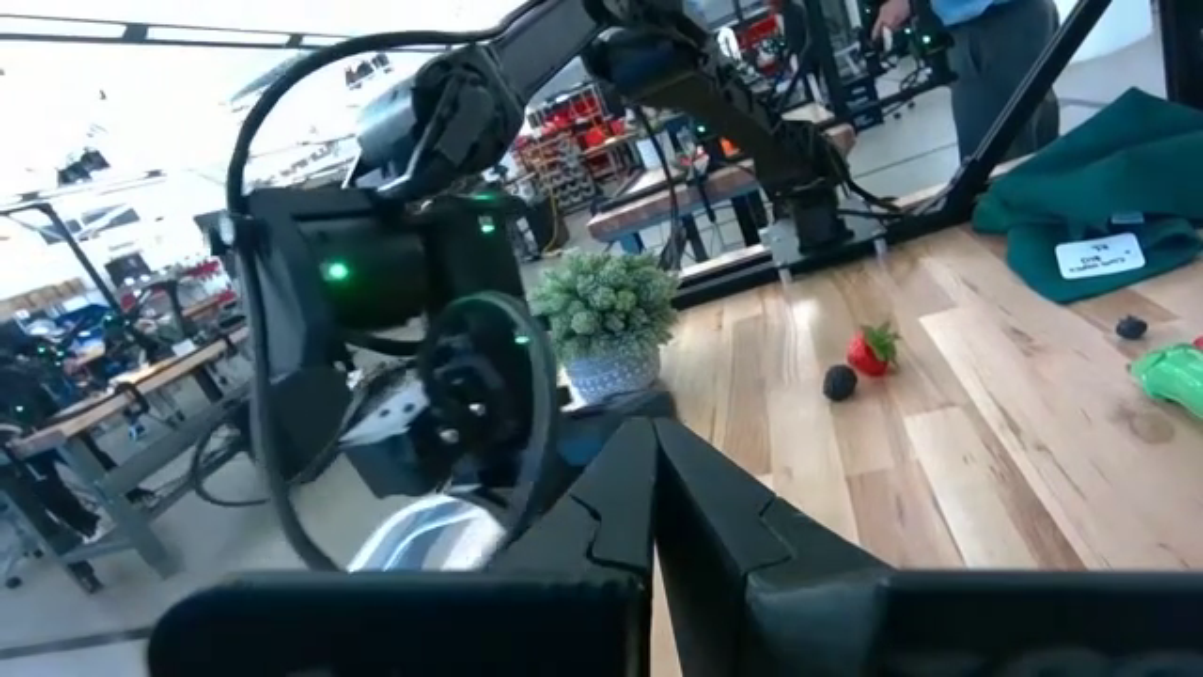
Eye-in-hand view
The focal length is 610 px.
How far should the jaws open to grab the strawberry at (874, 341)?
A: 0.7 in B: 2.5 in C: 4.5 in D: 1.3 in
D
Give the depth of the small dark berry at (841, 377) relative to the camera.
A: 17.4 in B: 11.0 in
A
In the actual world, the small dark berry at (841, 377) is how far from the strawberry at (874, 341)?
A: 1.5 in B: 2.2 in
A
